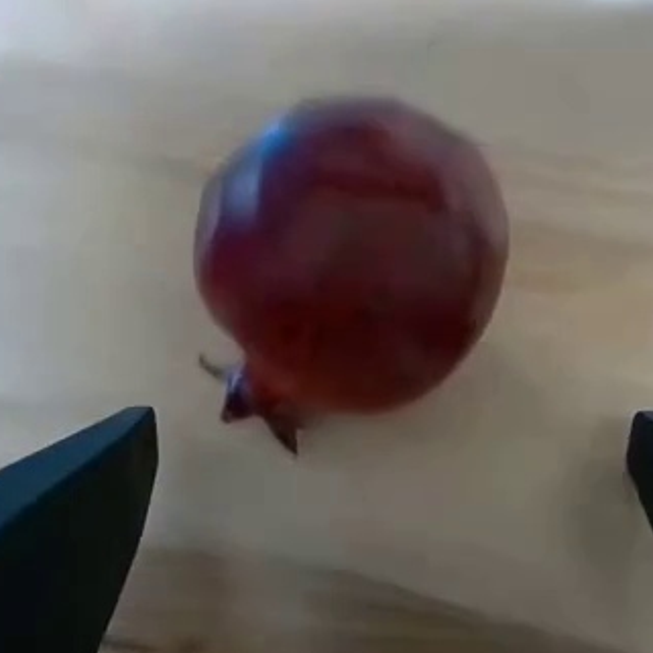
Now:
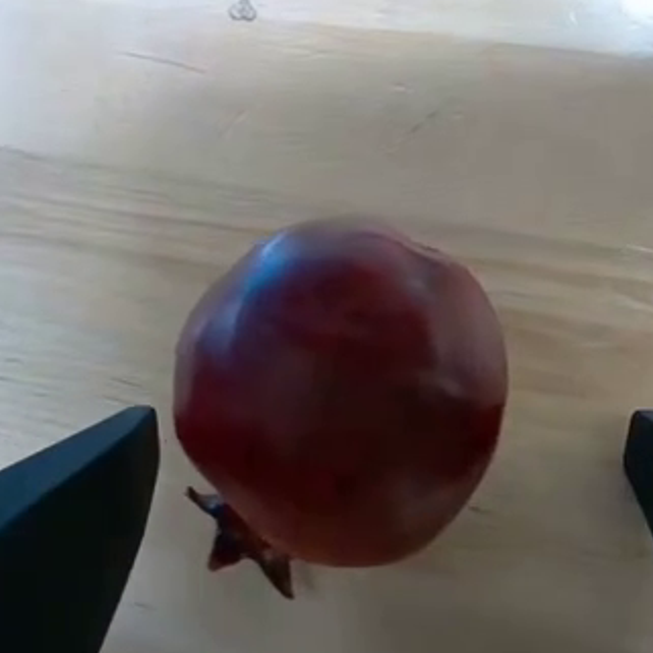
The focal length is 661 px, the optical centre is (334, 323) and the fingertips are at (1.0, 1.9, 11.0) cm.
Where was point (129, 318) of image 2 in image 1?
[140, 216]
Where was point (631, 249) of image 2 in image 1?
[616, 163]
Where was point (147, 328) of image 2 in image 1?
[158, 226]
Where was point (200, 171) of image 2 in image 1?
[210, 83]
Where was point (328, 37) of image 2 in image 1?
out of view
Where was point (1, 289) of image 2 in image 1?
[9, 188]
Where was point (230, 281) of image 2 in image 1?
[248, 150]
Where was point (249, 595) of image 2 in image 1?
[254, 460]
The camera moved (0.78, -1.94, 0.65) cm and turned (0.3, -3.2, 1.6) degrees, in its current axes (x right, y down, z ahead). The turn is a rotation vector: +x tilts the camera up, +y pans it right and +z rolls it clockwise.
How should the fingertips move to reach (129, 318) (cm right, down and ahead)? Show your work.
In image 1: (140, 216)
Lens distortion: small
Corrected for the turn = (140, 216) rotated by (-0.3, 3.2, -1.6) degrees = (177, 226)
Shift in y = 226 - 318 = -92 px
Pixels from centre = 226 - 323 = -97 px
Depth = (focal length * move down - pixels from centre * move ahead) / shift = (661 * (-1.94) - (-97) * 0.65) / (-92) = (-1282.34 - (-63.05)) / (-92) = -1219.29 / (-92) = 13.3 cm
Right of the camera = (x - centre x) * depth / focal length = (129 - 334) * 13.3 / 661 = -4.1 cm
Down from the camera = (y - centre y) * depth / focal length = (318 - 323) * 13.3 / 661 = -0.1 cm
Offset = (right, down, depth) - fingertips = (-4.1, -0.1, 13.3) - (1.0, 1.9, 11.0) = (-5.1, -2.0, 2.3) cm
Between the fingers? no
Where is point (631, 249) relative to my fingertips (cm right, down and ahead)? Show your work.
In image 1: (616, 163)
Lens distortion: small
Corrected for the turn = (616, 163) rotated by (-0.3, 3.2, -1.6) degrees = (656, 154)
Shift in y = 154 - 249 = -95 px
Pixels from centre = 154 - 323 = -169 px
Depth = (focal length * move down - pixels from centre * move ahead) / shift = (661 * (-1.94) - (-169) * 0.65) / (-95) = (-1282.34 - (-109.85)) / (-95) = -1172.49 / (-95) = 12.3 cm
Right of the camera = (x - centre x) * depth / focal length = (631 - 334) * 12.3 / 661 = 5.5 cm
Down from the camera = (y - centre y) * depth / focal length = (249 - 323) * 12.3 / 661 = -1.4 cm
Offset = (right, down, depth) - fingertips = (5.5, -1.4, 12.3) - (1.0, 1.9, 11.0) = (4.5, -3.3, 1.3) cm
Between the fingers? no
